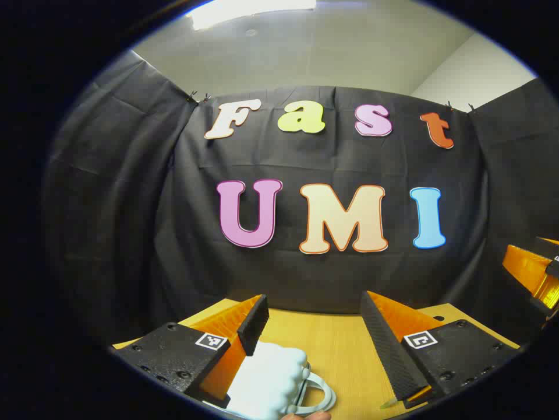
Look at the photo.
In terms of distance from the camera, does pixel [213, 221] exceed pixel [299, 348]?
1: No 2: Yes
2: Yes
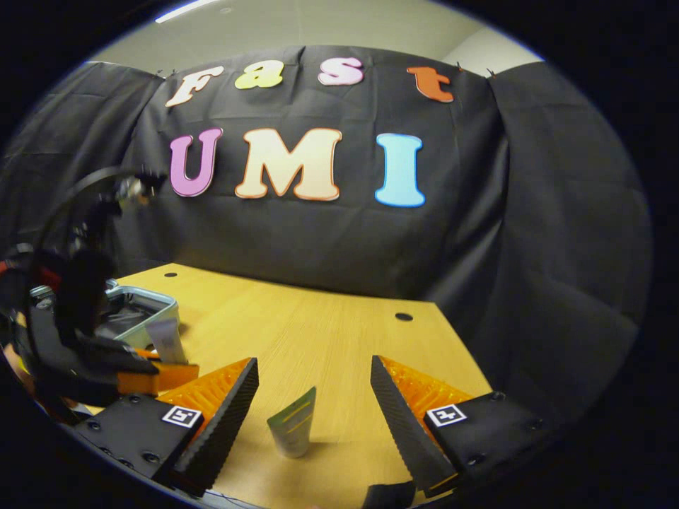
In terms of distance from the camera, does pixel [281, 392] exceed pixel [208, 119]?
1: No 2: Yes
1: No
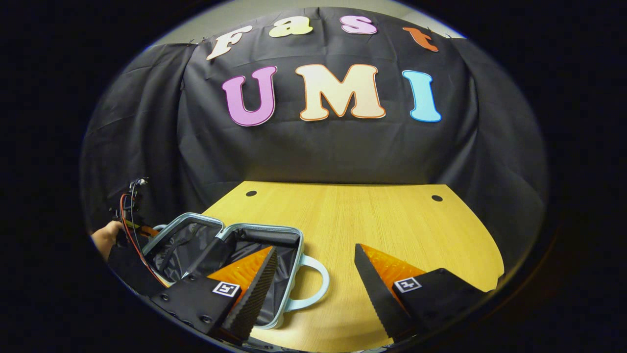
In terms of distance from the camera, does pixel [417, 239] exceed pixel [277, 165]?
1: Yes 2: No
2: No
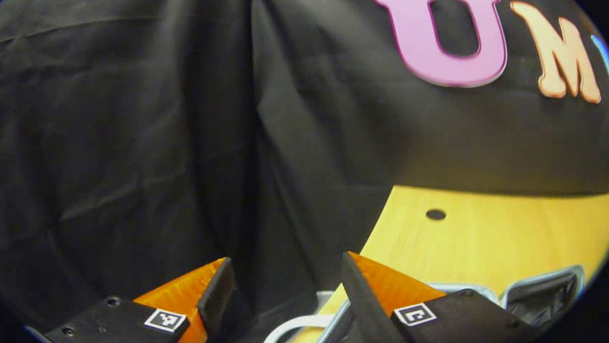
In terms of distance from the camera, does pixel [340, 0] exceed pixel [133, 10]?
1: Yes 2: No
1: Yes
